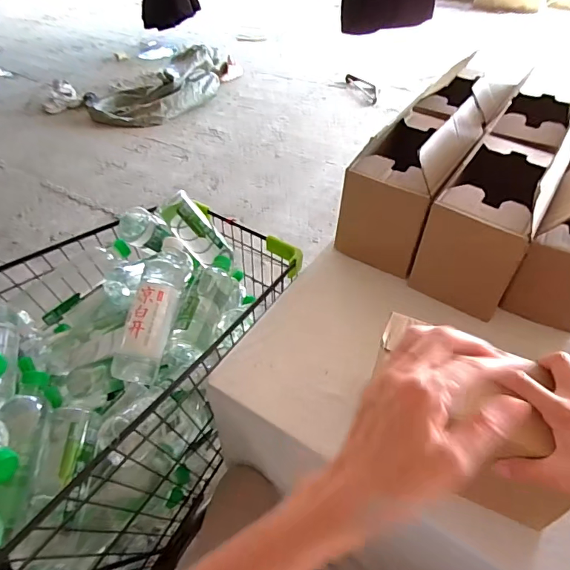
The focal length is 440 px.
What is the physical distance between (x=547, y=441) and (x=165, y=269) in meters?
0.530

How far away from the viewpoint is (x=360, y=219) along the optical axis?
2.254 ft

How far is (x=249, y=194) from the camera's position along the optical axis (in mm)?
2187

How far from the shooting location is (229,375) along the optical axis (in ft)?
1.926

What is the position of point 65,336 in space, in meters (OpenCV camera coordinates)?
(-0.349, 0.082, 0.701)

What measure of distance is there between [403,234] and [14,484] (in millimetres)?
597

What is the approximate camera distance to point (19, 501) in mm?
500

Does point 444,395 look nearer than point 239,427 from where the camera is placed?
Yes

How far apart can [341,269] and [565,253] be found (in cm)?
30.8

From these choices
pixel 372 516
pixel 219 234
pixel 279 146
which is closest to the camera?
pixel 372 516

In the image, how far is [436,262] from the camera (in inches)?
25.78

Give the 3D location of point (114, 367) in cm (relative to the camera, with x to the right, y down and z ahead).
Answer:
(-23.5, 11.3, 60.8)

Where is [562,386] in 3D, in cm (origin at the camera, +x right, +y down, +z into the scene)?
(25.1, 9.2, 40.0)

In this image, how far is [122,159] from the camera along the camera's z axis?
2441mm

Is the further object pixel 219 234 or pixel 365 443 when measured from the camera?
pixel 219 234

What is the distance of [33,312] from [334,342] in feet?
1.567

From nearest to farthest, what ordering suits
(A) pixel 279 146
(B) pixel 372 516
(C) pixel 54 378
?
(B) pixel 372 516 < (C) pixel 54 378 < (A) pixel 279 146

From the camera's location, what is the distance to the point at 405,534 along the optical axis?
0.696m

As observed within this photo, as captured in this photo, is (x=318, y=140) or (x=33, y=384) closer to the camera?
(x=33, y=384)

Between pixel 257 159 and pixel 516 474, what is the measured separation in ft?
7.431

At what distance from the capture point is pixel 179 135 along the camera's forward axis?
8.801ft

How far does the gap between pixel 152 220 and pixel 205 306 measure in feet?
0.636

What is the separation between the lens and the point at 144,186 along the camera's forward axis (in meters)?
2.270
